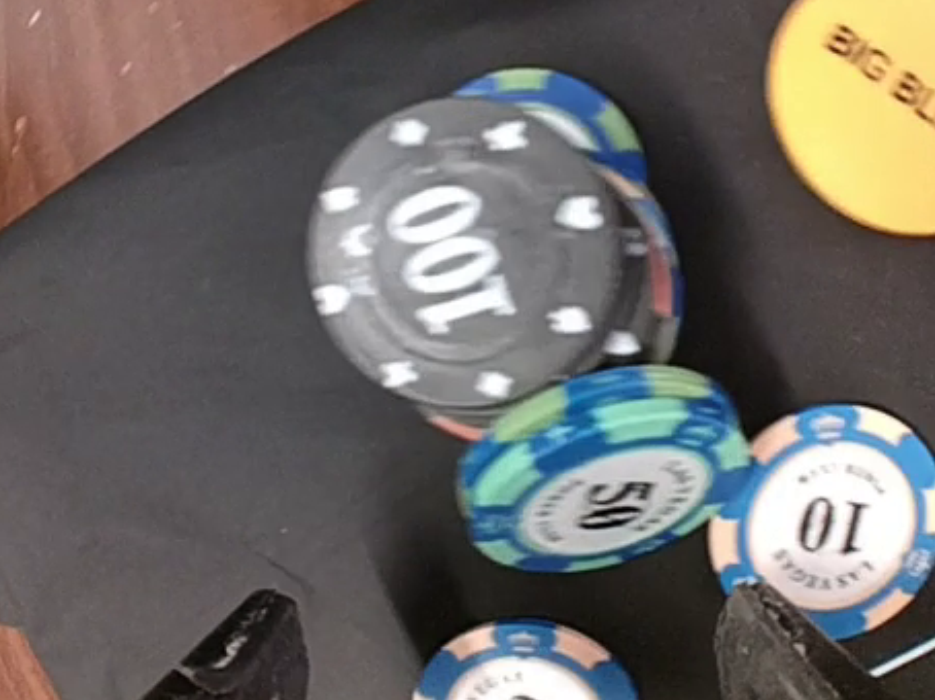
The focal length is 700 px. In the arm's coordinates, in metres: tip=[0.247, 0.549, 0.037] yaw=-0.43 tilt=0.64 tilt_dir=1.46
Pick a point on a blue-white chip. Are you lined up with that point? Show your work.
Blue-white chip: at (515, 686)
Spot straight below the gripper: (532, 597)
Error right in the image ≈ -0.003 m
Error up in the image ≈ -0.017 m
Image right, in the arm's axes = (cos(yaw), sin(yaw)) = (cos(-0.43), sin(-0.43)) = (0.909, -0.417)
Image up, in the arm's axes = (-sin(yaw), cos(yaw)) = (0.417, 0.909)
Move = error right * image right + error up * image up = -0.003 * (0.909, -0.417) + (-0.017) * (0.417, 0.909) = (-0.010, -0.014) m
New position = tip + move = (0.247, 0.549) + (-0.010, -0.014) = (0.237, 0.535) m
Distance to move = sqrt((-0.010)^2 + (-0.014)^2) = 0.017 m
Lined up (within 0.02 m)? 0.017 < 0.02, so yes
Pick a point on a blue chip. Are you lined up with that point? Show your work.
Blue chip: at (616, 145)
Spot straight below the gripper: (532, 597)
Error right in the image ≈ 0.016 m
Error up in the image ≈ 0.075 m
Image right, in the arm's axes = (cos(yaw), sin(yaw)) = (cos(-0.43), sin(-0.43)) = (0.909, -0.417)
Image up, in the arm's axes = (-sin(yaw), cos(yaw)) = (0.417, 0.909)
Move = error right * image right + error up * image up = 0.016 * (0.909, -0.417) + 0.075 * (0.417, 0.909) = (0.046, 0.062) m
New position = tip + move = (0.247, 0.549) + (0.046, 0.062) = (0.293, 0.611) m
Distance to move = sqrt(0.046^2 + 0.062^2) = 0.077 m
Lined up (within 0.02 m)? 0.077 >= 0.02, so no
